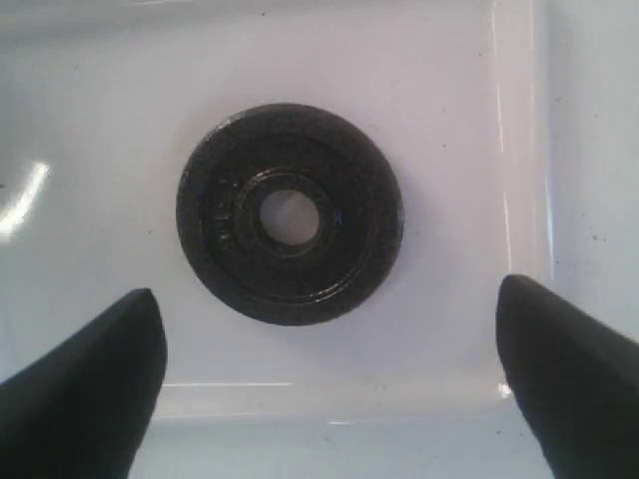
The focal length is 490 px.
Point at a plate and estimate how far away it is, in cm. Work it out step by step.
Location: (354, 253)
Edge pixels: (176, 215), (402, 215)
Span in pixels = 402 - 176 = 226 px
Actual span ~ 9.3 cm
Distance from the camera = focal length * actual span / span in pixels = 490 * 9.3 / 226 = 20.2 cm
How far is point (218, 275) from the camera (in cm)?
20.6
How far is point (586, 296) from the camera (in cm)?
21.1
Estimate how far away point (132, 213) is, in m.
0.221
